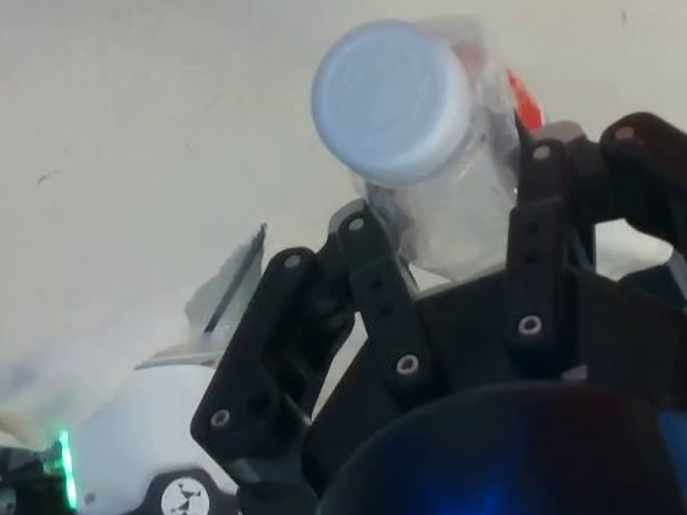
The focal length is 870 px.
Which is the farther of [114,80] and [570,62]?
[570,62]

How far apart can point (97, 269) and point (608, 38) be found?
13.97 inches

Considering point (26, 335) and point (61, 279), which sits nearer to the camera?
point (61, 279)

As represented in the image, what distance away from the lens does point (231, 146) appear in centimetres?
51.3

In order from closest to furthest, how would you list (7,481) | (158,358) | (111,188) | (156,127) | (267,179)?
(156,127) < (111,188) < (267,179) < (158,358) < (7,481)

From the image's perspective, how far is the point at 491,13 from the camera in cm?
47.7

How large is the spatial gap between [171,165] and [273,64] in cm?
9.4

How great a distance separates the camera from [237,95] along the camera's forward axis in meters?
0.47

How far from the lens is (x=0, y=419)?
695mm

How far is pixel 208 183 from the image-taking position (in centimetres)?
53.9

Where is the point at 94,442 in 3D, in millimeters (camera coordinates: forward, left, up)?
(693, 196, -146)

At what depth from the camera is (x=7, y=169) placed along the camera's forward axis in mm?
475

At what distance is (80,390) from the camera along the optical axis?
2.214ft

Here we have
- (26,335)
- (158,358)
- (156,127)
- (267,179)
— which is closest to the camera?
(156,127)

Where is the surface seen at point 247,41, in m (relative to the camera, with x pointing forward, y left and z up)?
(0.441, 0.048, 0.108)

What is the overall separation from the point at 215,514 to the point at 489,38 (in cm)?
40.8

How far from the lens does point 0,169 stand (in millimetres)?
473

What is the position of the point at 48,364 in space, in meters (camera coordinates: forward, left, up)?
(0.656, 0.220, -0.080)

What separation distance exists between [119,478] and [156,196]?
25.8 cm

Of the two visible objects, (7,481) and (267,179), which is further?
(7,481)

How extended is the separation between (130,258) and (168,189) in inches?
3.11

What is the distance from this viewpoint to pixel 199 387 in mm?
725

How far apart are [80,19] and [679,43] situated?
363 millimetres
